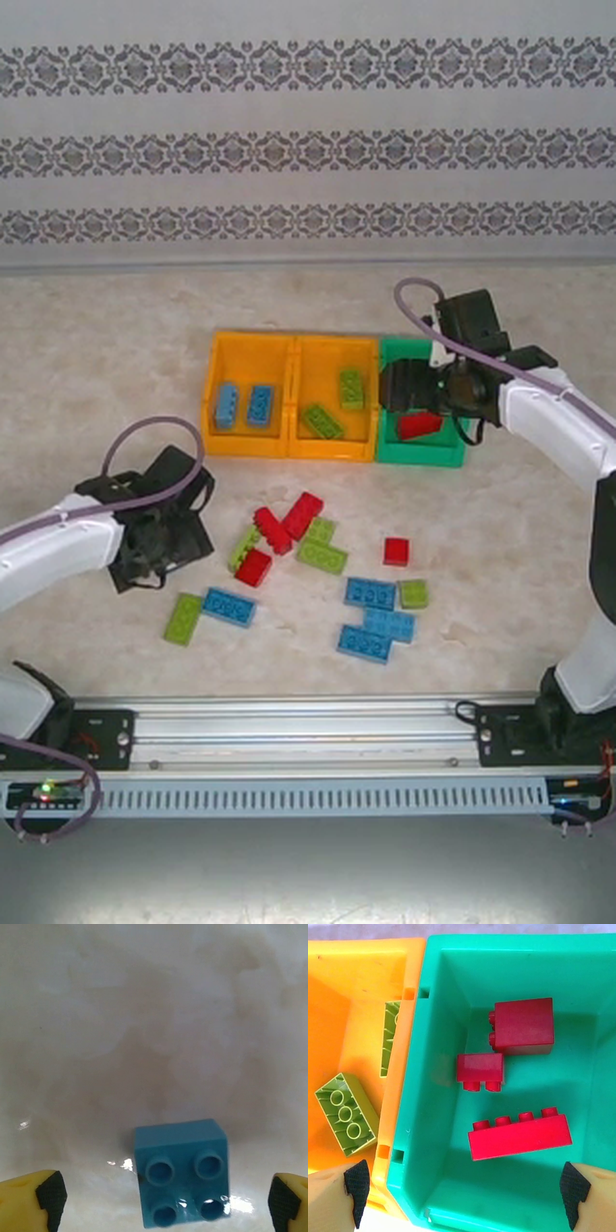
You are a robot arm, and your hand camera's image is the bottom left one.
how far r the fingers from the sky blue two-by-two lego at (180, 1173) It measures 0.01 meters.
